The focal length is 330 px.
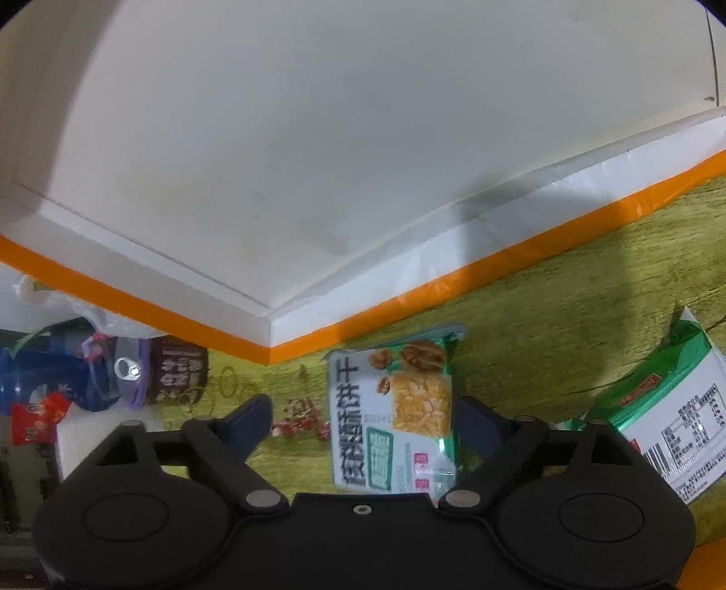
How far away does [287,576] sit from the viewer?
0.119 feet

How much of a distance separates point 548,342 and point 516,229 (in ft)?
0.220

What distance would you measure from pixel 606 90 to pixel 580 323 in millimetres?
126

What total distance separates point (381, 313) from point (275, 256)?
83 mm

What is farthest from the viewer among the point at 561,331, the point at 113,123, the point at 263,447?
the point at 263,447

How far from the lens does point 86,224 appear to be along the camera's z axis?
5.09 inches

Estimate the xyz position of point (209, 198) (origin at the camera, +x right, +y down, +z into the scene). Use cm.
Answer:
(-7.1, -5.6, 13.8)

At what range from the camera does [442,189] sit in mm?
155

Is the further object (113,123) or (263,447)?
(263,447)

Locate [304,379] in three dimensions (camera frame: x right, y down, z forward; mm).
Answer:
(-48, 49, 274)

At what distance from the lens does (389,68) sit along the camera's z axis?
9.5 centimetres

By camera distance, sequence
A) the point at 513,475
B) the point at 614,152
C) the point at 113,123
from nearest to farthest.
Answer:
1. the point at 513,475
2. the point at 113,123
3. the point at 614,152

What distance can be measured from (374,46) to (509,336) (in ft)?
0.546

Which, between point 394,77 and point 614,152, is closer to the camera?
point 394,77

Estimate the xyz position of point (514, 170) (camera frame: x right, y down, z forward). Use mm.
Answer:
(75, -73, 144)

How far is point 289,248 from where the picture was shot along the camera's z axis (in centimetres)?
18.3

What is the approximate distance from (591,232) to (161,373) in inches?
14.59

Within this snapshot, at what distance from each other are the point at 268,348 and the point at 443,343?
0.147 metres

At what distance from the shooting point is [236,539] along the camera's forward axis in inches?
1.73

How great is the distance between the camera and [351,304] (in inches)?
9.21

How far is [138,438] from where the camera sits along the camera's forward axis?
0.073 meters

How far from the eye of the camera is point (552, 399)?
16.9cm
